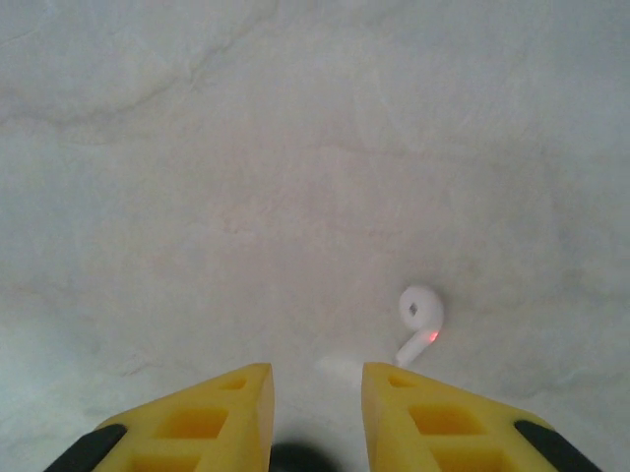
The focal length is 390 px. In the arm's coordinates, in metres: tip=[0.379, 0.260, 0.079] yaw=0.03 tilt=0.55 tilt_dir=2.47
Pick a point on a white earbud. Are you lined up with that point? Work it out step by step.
White earbud: pixel (420, 305)
Spot straight below the gripper: (386, 308)
Error right in the image ≈ 0.013 m
Error up in the image ≈ 0.003 m
Image right, in the arm's axes = (cos(yaw), sin(yaw)) = (cos(0.03), sin(0.03)) = (1.000, 0.030)
Image up, in the arm's axes = (-sin(yaw), cos(yaw)) = (-0.030, 1.000)
Move = error right * image right + error up * image up = 0.013 * (1.000, 0.030) + 0.003 * (-0.030, 1.000) = (0.013, 0.003) m
Target = tip + move = (0.379, 0.260) + (0.013, 0.003) = (0.392, 0.263) m
Distance to move = sqrt(0.013^2 + 0.003^2) = 0.013 m
Lined up (within 0.02 m)? 0.013 < 0.02, so yes
